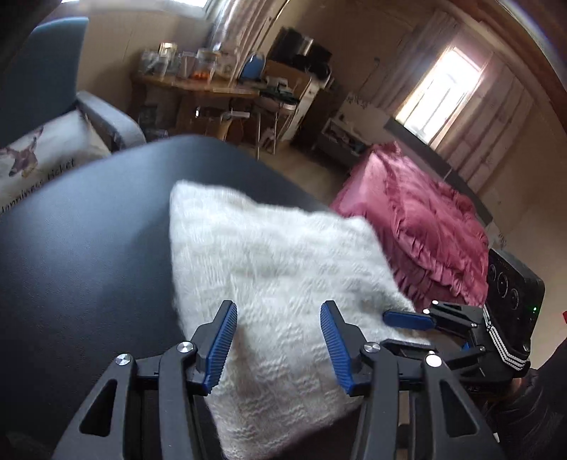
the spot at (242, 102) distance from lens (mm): 1054
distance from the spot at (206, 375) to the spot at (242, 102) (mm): 1334
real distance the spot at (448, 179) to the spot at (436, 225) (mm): 1821
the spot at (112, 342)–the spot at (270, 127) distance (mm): 1624
